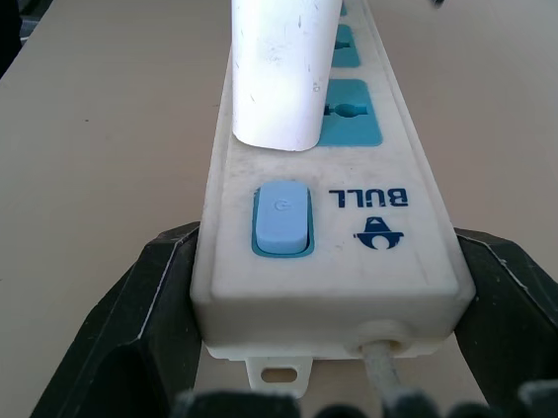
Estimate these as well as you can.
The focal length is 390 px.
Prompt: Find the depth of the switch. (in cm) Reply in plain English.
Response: Roughly 8.0 centimetres from the viewpoint.

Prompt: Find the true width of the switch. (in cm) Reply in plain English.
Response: About 1.2 centimetres.

